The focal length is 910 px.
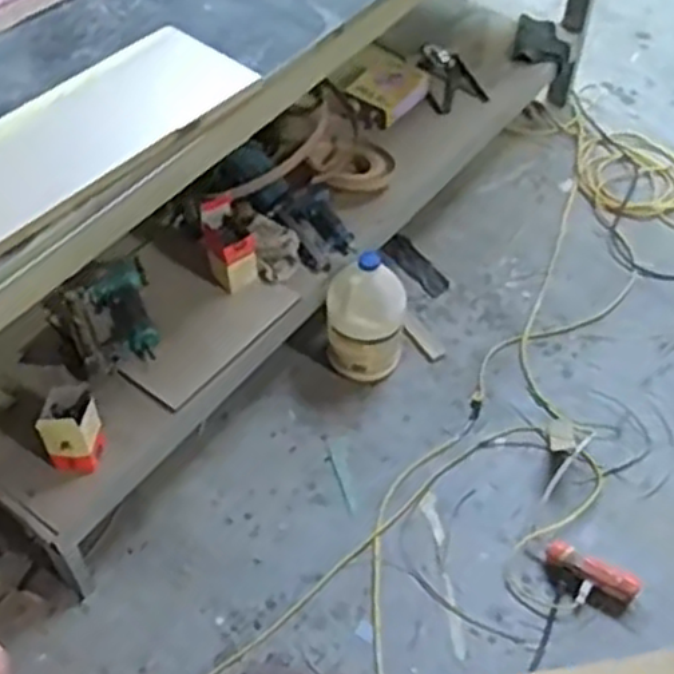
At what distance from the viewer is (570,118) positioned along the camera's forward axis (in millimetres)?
2338

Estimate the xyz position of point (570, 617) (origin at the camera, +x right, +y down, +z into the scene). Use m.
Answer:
(0.396, 0.476, 1.533)

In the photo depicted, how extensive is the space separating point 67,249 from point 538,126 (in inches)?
60.45

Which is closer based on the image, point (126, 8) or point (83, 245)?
point (83, 245)

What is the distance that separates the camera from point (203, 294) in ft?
5.50

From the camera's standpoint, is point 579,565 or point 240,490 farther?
point 240,490

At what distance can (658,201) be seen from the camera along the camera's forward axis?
2147 millimetres

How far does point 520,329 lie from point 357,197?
44.4 cm

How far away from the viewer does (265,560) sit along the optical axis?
160.9 cm

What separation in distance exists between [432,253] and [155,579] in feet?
3.12

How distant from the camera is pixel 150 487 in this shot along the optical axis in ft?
5.52

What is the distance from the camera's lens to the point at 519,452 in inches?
68.67

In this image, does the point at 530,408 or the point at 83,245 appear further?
the point at 530,408

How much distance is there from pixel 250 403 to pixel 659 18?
1.71m

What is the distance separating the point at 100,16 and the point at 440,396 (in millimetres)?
933

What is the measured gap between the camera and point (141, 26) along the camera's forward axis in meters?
1.35

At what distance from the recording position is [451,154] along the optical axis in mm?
1948

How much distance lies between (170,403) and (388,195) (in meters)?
0.64

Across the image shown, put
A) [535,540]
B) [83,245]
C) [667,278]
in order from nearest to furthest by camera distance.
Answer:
1. [83,245]
2. [535,540]
3. [667,278]

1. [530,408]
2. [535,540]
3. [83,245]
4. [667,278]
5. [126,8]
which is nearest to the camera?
[83,245]

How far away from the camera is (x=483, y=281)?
6.570 ft

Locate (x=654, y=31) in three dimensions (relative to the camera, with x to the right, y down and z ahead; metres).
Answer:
(0.888, -0.854, 2.570)

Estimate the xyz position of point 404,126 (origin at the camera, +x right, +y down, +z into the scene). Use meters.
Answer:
(0.146, -0.454, 1.976)
